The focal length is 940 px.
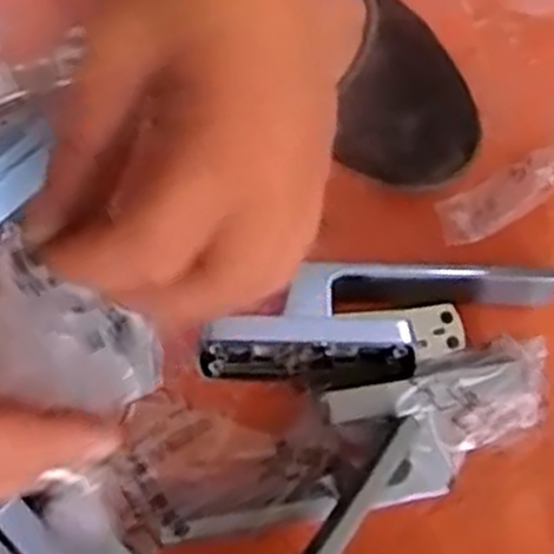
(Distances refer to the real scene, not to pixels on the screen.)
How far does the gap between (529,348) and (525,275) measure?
43 millimetres

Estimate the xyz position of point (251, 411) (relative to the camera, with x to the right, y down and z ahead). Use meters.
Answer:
(-0.012, 0.065, 0.461)

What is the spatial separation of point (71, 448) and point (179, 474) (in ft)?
0.644

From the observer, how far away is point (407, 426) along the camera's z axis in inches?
16.54

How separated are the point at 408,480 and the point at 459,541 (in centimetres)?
4.3

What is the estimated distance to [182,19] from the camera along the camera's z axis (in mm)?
225

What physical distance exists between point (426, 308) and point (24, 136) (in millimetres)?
225

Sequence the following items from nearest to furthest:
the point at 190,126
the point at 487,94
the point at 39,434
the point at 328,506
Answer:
the point at 190,126 < the point at 39,434 < the point at 328,506 < the point at 487,94

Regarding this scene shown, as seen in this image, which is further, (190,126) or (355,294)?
(355,294)

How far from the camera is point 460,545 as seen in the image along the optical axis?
1.484 ft

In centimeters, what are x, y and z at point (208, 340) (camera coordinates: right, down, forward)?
(-3.1, 2.8, 42.9)

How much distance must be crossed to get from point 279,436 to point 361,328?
6.7 centimetres

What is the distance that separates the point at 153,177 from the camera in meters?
0.224

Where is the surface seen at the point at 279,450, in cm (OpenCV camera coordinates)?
(0.1, 8.3, 45.6)

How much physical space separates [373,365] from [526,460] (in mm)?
96

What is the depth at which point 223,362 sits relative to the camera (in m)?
0.437

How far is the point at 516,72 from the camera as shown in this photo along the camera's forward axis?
0.519m

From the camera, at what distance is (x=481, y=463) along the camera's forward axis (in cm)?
46.9

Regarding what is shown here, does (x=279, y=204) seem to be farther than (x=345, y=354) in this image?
No

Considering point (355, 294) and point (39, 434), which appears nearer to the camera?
point (39, 434)

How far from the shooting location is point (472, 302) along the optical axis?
47.4 cm

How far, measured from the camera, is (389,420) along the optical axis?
433 millimetres

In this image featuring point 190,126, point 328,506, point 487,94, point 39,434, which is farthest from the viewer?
point 487,94
